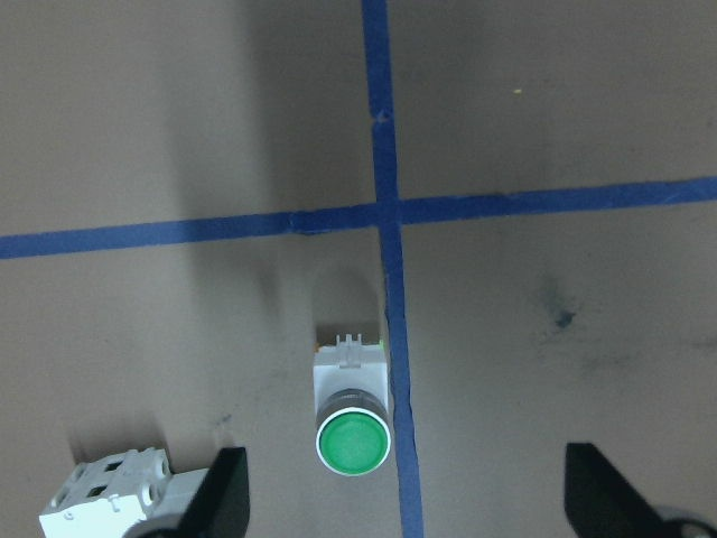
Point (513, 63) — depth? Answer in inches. 8 in
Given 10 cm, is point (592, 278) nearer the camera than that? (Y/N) N
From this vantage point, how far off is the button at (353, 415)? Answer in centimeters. 18 cm
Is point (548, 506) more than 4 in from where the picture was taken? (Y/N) Y
